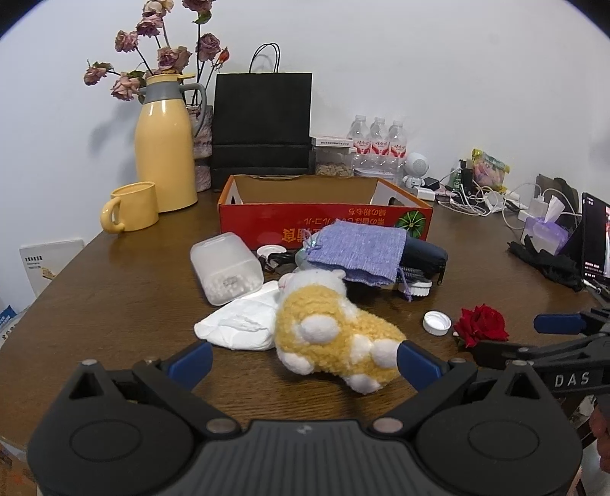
Tell me if the spot at pixel (440, 182) is farther away than the spot at pixel (345, 82).
Options: No | Yes
Answer: Yes
Tell me if the spot at pixel (439, 142) is farther away than the spot at pixel (275, 105).
Options: No | Yes
Answer: Yes
Tell me if the spot at pixel (202, 135) is farther away than the spot at pixel (323, 114).
Options: Yes | No
Answer: No
Camera distance of the spot at pixel (403, 158)?
Options: 0.80 m | 0.41 m
Answer: 0.80 m
Taking depth into account, what's the distance between the spot at pixel (345, 82) and the spot at pixel (275, 105)?
Options: 0.06 m | 0.26 m | 0.53 m | 0.13 m
Answer: 0.26 m
